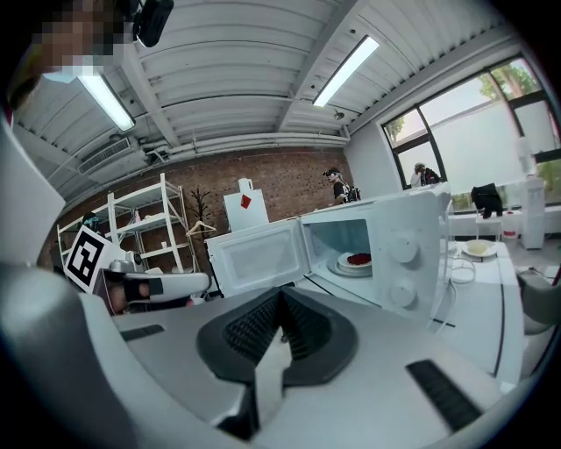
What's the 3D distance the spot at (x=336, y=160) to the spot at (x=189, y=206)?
I'd say 3.03 metres.
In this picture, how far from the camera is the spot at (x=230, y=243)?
Close to 0.40 metres.
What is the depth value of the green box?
I don't see the green box anywhere in the frame.
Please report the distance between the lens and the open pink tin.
No open pink tin in view, so I can't say.
